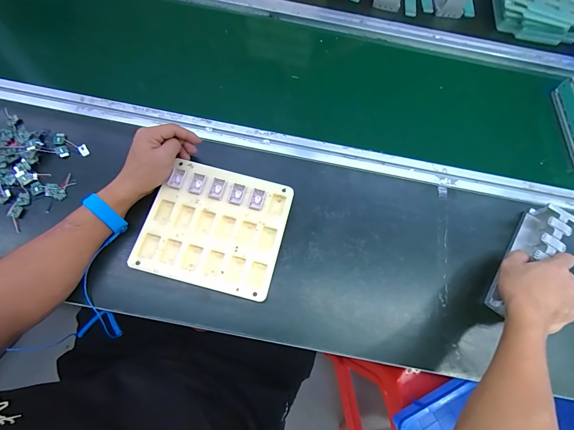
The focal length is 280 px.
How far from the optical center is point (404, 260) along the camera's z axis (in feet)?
1.453

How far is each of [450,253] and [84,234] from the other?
0.543m

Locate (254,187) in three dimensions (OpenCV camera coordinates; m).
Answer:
(-0.050, -0.043, 0.437)

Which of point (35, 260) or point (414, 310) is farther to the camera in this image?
point (414, 310)

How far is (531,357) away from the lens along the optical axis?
0.295 metres

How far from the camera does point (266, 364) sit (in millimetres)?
491

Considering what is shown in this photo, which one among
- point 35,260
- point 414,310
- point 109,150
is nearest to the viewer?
point 35,260

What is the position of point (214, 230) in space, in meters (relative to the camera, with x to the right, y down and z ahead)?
(-0.108, 0.023, 0.421)

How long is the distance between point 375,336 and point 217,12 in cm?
74.7

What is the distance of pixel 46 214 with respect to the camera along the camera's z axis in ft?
1.419

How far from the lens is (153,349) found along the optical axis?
17.91 inches

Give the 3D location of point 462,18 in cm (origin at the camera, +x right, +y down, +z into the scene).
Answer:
(40.3, -45.2, 64.6)

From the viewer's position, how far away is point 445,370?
39.4 centimetres

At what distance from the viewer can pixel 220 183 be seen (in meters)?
0.436

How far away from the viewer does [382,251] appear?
0.445m

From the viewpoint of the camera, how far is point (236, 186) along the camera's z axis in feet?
1.436

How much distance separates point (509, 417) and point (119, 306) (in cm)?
45.7

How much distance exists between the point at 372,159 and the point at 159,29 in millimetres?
678

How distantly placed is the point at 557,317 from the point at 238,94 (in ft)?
3.357

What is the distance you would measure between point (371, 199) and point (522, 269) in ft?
0.737

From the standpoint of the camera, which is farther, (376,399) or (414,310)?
(376,399)

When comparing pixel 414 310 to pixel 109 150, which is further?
pixel 109 150

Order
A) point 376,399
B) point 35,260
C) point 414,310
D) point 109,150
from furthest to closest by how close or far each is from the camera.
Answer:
1. point 376,399
2. point 109,150
3. point 414,310
4. point 35,260
